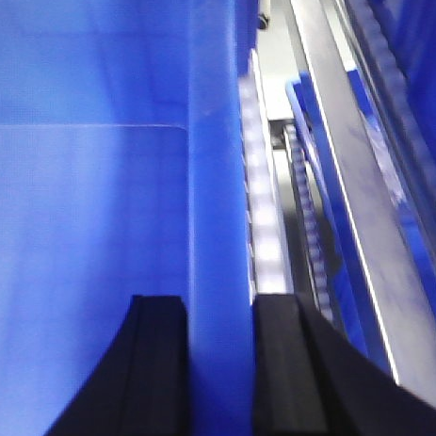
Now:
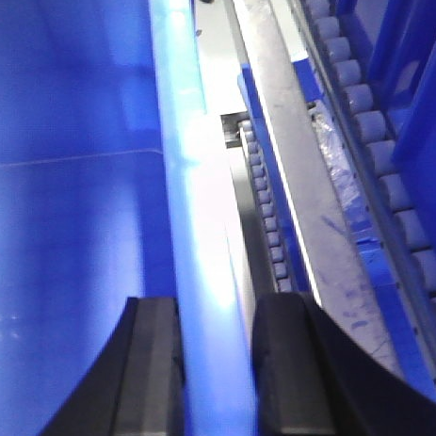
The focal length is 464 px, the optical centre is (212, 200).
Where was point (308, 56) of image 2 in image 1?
[355, 61]
